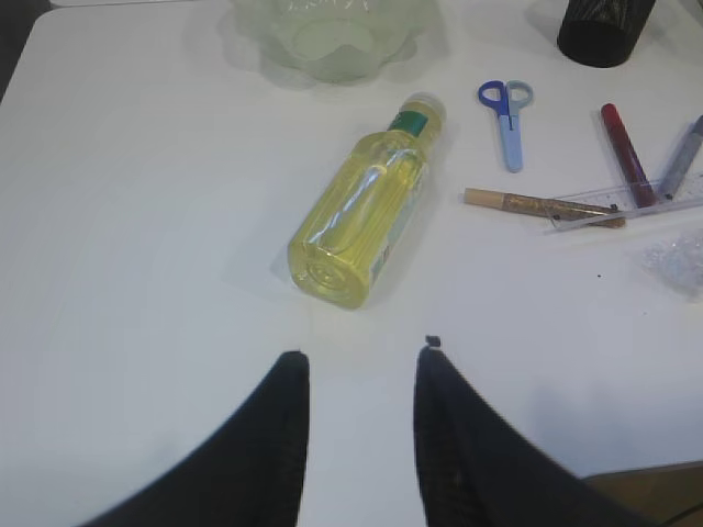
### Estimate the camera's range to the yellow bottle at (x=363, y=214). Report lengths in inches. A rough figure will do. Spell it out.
fifteen inches

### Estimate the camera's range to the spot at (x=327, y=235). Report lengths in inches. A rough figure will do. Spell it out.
fourteen inches

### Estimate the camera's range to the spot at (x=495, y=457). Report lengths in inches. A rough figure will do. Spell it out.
three inches

